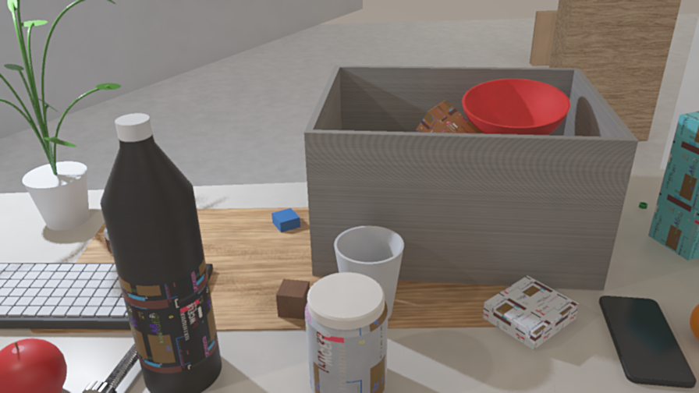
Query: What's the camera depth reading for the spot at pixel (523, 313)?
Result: 72 cm
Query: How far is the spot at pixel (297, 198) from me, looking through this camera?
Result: 105 cm
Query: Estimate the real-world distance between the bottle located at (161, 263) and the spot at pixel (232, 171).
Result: 206 cm
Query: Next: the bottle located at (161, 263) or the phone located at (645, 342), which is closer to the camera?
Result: The bottle
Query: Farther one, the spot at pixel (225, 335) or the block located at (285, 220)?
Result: The block located at (285, 220)
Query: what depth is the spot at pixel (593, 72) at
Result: 263 cm
